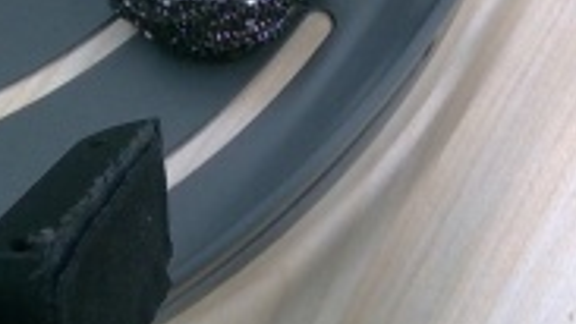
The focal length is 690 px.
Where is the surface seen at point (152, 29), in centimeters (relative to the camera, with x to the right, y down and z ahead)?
(-3.2, -3.2, 16.7)

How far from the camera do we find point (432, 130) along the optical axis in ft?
0.580

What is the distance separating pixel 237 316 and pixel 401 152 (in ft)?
0.189

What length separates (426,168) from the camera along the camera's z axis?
0.175 metres

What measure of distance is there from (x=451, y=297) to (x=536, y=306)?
0.021 metres

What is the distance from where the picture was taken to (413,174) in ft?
0.573

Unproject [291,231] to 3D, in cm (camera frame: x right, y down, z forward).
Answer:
(0.1, 1.7, 17.4)

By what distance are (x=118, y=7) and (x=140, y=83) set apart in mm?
26

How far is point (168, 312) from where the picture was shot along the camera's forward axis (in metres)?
0.166

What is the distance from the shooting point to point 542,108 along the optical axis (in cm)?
17.6

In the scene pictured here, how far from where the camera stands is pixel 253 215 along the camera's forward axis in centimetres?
16.3

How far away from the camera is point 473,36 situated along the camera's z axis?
0.598 ft

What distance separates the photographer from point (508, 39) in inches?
7.14

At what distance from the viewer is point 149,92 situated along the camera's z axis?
184 mm

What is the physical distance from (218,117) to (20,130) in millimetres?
52

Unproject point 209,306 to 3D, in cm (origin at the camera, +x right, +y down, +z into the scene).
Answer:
(-1.9, 3.5, 17.1)

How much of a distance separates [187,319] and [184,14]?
73mm

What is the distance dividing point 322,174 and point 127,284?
3.57 inches
